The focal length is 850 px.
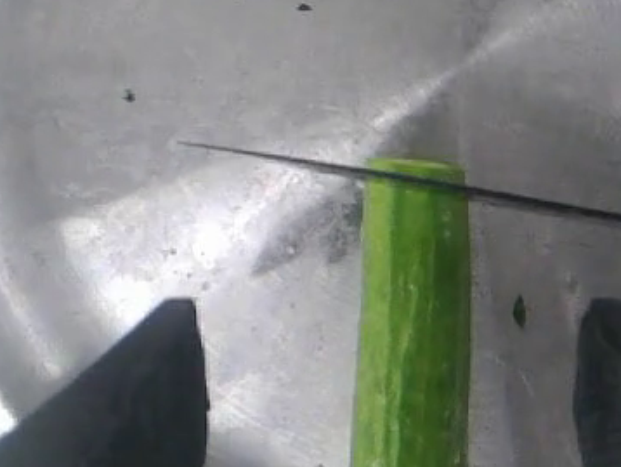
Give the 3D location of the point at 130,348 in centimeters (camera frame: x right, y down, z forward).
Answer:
(-2.1, 1.3, 10.4)

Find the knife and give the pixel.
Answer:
(559, 210)

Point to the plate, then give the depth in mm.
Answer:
(6,16), 204 mm

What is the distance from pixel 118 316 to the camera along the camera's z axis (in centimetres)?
20.2

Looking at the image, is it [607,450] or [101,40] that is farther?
[101,40]

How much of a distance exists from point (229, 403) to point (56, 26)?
0.097m

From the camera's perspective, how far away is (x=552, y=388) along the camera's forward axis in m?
0.197

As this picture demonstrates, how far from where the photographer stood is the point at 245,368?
0.202m

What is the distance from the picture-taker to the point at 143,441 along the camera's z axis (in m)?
0.097

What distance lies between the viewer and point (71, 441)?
0.086 m

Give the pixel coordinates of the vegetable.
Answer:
(411, 363)

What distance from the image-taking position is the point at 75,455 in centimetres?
8.3

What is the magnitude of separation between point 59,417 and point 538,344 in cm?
13.2

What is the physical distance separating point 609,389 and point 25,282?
142 millimetres

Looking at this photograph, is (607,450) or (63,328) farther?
(63,328)

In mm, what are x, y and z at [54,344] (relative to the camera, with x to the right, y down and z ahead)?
(-57, 24, 202)

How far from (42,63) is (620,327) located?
0.150m

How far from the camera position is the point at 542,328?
197 millimetres

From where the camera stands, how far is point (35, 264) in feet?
0.670
